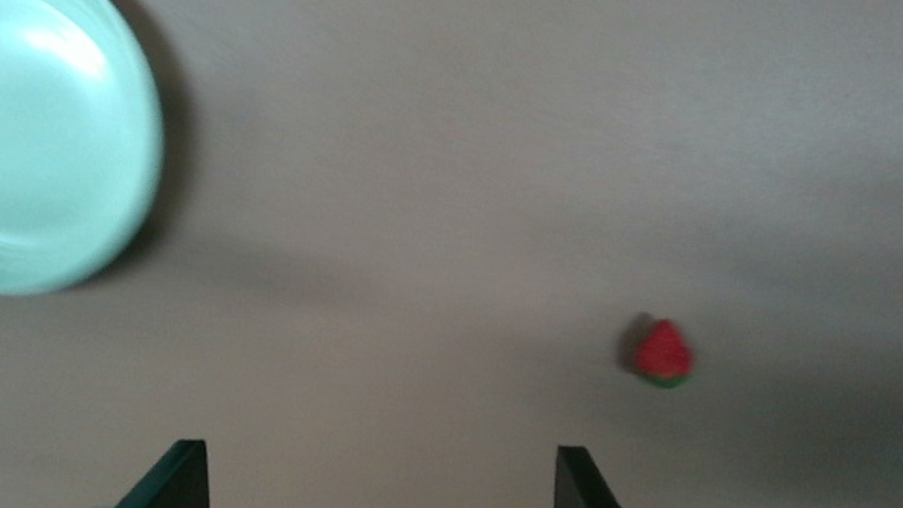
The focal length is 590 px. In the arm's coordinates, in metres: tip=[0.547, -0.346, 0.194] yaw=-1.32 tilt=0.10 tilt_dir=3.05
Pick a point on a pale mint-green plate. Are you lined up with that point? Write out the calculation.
Pale mint-green plate: pixel (43, 112)
Going straight down, the gripper lands at: (412, 301)
Offset right in the picture ≈ -0.210 m
Offset up in the picture ≈ 0.117 m
Picture right, in the arm's axes = (cos(yaw), sin(yaw)) = (cos(-1.32), sin(-1.32)) = (0.248, -0.969)
Picture up, in the arm's axes = (-sin(yaw), cos(yaw)) = (0.969, 0.248)
Move = offset right × picture right + offset up × picture up = -0.210 × (0.248, -0.969) + 0.117 × (0.969, 0.248) = (0.061, 0.233) m
Goal = tip + move = (0.547, -0.346) + (0.061, 0.233) = (0.608, -0.113) m
Distance to move = √(0.061² + 0.233²) = 0.241 m
Lined up (within 0.02 m)? 0.241 ≥ 0.02, so no
